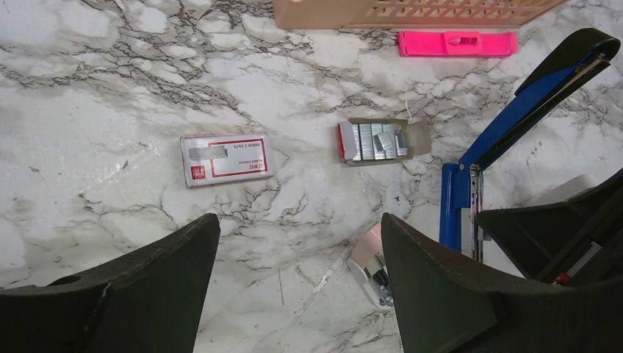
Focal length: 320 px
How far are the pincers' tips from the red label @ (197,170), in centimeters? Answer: 12.4
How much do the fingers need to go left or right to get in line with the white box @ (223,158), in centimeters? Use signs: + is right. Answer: -6.3
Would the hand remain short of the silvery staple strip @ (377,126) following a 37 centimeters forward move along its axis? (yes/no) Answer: No
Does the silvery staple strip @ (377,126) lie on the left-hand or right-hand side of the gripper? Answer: right
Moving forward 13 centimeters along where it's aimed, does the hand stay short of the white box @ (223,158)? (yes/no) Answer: No
